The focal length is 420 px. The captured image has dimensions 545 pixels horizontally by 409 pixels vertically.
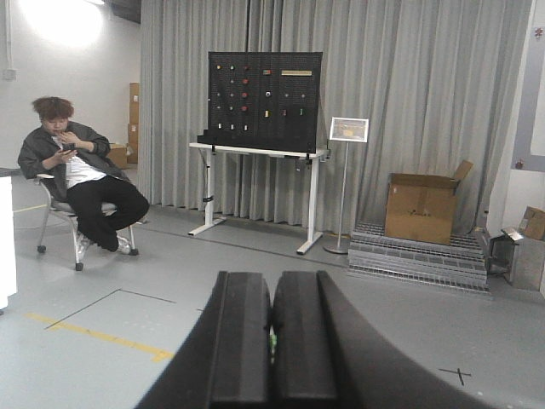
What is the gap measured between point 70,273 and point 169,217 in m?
1.553

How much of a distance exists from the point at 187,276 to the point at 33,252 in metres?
1.239

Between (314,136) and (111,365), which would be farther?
(314,136)

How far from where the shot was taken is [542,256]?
2.920 meters

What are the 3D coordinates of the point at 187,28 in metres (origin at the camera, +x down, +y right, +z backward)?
(-1.665, -0.845, -4.335)

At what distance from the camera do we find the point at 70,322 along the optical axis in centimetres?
219.0

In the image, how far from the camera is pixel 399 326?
2.330 meters

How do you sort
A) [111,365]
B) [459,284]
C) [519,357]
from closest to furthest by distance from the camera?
[111,365], [519,357], [459,284]

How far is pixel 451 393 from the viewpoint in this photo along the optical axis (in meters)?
0.069

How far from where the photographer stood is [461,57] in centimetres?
344.3

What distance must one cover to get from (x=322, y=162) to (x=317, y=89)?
810 millimetres

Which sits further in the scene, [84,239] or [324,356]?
[84,239]

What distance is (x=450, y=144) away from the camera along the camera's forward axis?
359.8cm

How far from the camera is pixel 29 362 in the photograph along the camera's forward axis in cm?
183.3

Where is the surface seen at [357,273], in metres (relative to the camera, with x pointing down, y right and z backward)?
(0.605, 0.633, -3.083)

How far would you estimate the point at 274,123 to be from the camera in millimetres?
3380

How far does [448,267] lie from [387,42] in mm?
1943

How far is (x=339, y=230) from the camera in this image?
3703 mm

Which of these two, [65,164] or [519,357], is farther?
[65,164]

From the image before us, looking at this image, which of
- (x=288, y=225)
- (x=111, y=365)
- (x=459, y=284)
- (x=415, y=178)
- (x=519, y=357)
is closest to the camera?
(x=111, y=365)

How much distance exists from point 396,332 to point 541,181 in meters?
1.920

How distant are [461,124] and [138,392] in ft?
10.140

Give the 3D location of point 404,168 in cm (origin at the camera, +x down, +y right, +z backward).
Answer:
(-20.5, 120.1, -377.3)
